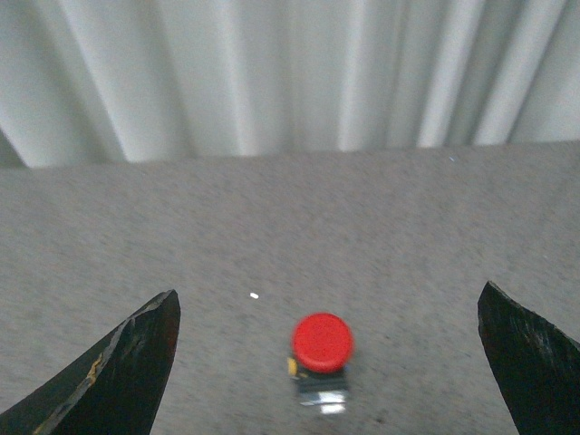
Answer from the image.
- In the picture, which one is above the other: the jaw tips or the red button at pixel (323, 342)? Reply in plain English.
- In the picture, the jaw tips are above the red button at pixel (323, 342).
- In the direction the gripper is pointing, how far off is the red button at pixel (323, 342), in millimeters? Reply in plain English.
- The gripper's remaining advance to be level with the red button at pixel (323, 342) is 78 millimeters.
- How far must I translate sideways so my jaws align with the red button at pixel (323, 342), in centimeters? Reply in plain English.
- The lateral shift required before the jaws line up with the red button at pixel (323, 342) is 1.2 centimeters right.
